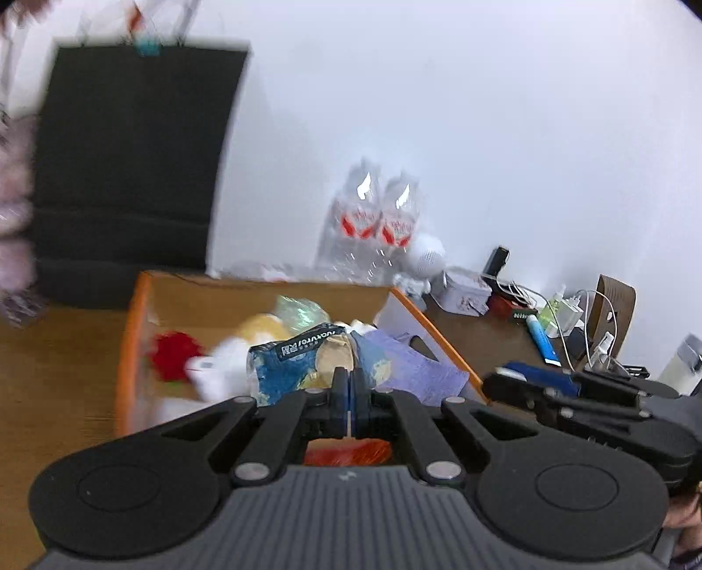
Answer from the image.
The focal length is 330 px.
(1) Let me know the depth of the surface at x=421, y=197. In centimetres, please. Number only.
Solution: 53.8
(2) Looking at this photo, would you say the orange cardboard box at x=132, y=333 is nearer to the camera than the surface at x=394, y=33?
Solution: Yes.
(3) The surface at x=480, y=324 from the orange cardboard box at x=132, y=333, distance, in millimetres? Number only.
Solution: 569
